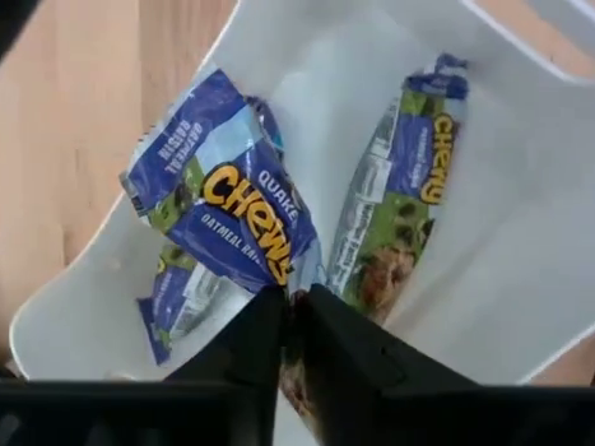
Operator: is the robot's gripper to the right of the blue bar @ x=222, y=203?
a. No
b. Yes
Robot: b.
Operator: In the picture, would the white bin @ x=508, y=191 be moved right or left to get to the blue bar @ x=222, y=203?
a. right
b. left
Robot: b.
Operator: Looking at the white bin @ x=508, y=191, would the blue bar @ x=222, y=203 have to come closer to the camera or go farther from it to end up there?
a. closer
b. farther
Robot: b.
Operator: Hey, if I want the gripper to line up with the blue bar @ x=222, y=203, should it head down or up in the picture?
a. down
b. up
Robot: b.
